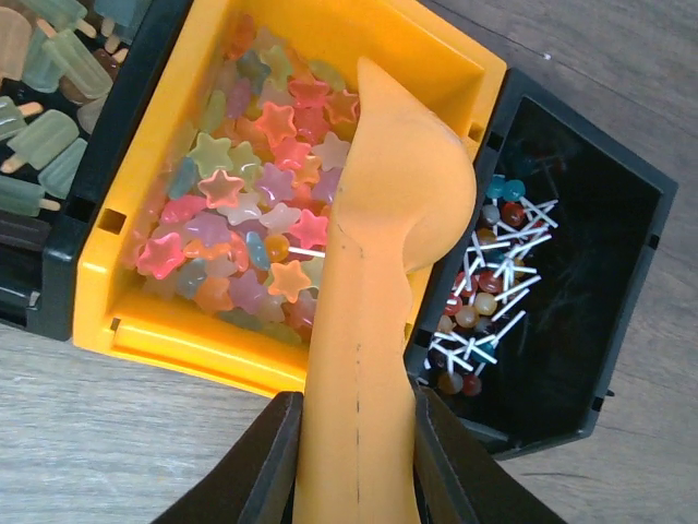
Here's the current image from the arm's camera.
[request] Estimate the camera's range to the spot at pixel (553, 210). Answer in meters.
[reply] Approx. 0.254m
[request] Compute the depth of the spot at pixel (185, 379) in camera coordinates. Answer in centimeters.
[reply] Approx. 22.3cm
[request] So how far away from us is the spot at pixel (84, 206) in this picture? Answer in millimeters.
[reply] Approx. 137mm
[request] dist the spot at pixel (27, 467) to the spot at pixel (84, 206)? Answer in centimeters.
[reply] Approx. 15.0cm
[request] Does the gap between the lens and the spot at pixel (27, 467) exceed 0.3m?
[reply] No
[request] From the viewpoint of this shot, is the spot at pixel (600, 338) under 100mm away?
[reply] No
